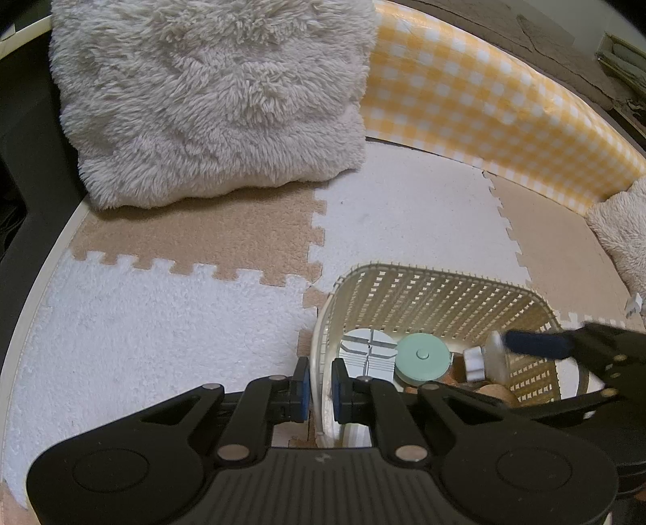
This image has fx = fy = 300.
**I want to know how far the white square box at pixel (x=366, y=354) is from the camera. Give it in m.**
It's roughly 0.243 meters from the lens.

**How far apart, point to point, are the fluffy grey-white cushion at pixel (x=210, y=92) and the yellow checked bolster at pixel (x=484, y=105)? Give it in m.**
I get 0.388 meters.

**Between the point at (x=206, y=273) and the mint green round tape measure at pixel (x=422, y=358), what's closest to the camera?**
It looks like the mint green round tape measure at pixel (x=422, y=358) is nearer.

